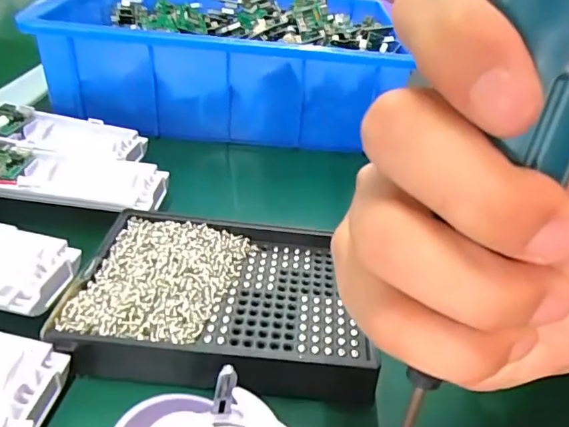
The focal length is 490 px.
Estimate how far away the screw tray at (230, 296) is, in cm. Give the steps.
Edge pixels: (40, 330), (379, 366)
True size ~ 16.4 cm
Size in pixels = sqrt((379 - 40)**2 + (366 - 330)**2) = 341 px
Distance from the camera = focal length * true size / size in pixels = 490 * 16.4 / 341 = 23.6 cm
